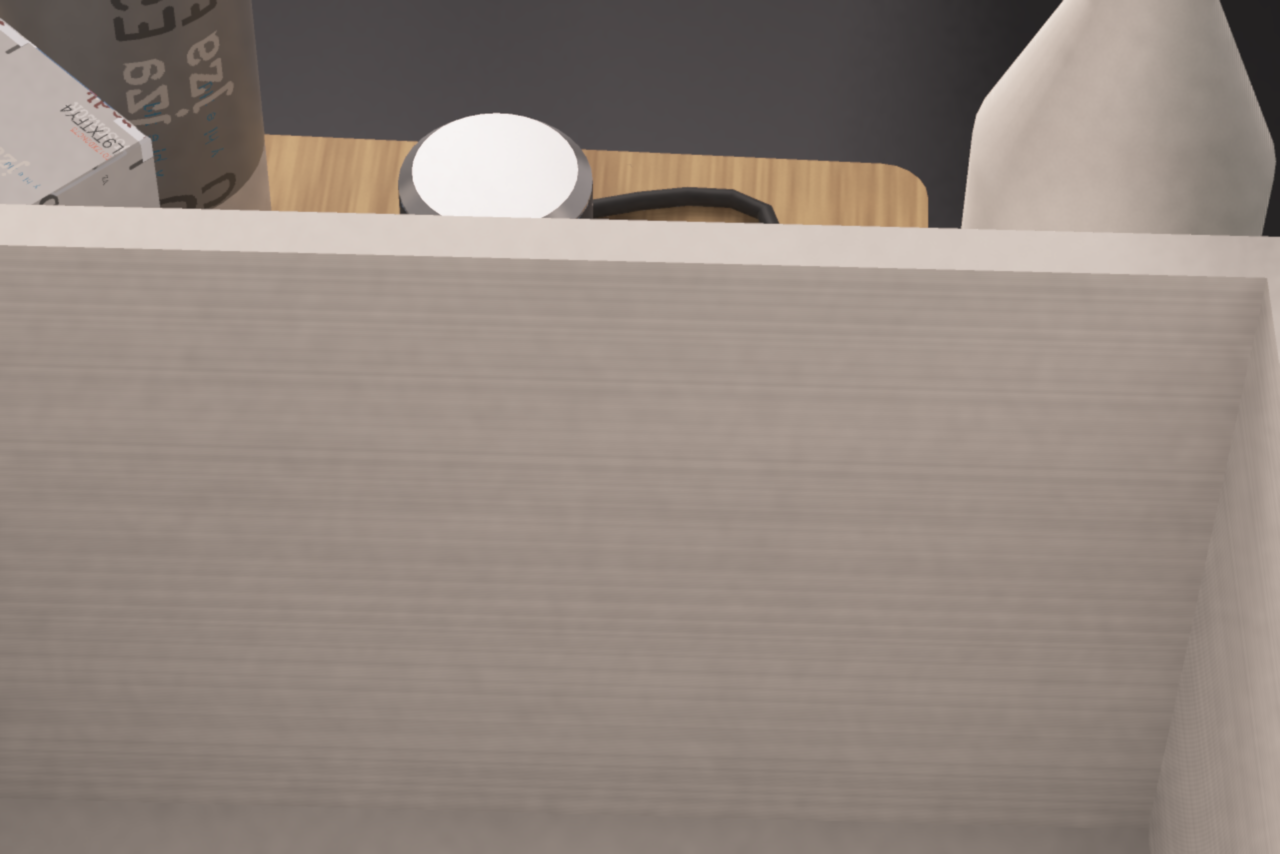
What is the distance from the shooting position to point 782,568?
0.840 m

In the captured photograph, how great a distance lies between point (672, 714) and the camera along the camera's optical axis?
887mm

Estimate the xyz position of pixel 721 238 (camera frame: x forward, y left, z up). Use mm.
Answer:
(765, -19, 43)

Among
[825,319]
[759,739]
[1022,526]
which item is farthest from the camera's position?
[759,739]

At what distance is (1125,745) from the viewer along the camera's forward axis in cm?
89.2

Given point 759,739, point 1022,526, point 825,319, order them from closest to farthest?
point 825,319
point 1022,526
point 759,739

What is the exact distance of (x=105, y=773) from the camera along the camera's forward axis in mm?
913

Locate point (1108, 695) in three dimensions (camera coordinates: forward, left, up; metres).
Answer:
(0.876, -0.123, -0.071)

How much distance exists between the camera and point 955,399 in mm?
792

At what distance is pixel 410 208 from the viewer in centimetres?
89.8

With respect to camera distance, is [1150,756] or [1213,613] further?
[1150,756]

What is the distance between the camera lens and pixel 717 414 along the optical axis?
0.798 meters

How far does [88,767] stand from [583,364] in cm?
21.5

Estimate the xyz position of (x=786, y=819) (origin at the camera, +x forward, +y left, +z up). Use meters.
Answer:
(0.921, -0.041, -0.109)

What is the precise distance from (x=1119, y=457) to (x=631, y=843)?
0.193 metres

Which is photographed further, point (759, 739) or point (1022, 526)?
point (759, 739)

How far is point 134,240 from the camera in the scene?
30.03 inches

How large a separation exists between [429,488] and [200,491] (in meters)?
0.057

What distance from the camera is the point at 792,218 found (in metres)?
1.084

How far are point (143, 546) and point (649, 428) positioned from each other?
0.136 m

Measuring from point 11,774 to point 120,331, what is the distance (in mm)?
184

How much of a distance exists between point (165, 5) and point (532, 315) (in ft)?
0.779

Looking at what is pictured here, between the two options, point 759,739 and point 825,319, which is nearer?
point 825,319
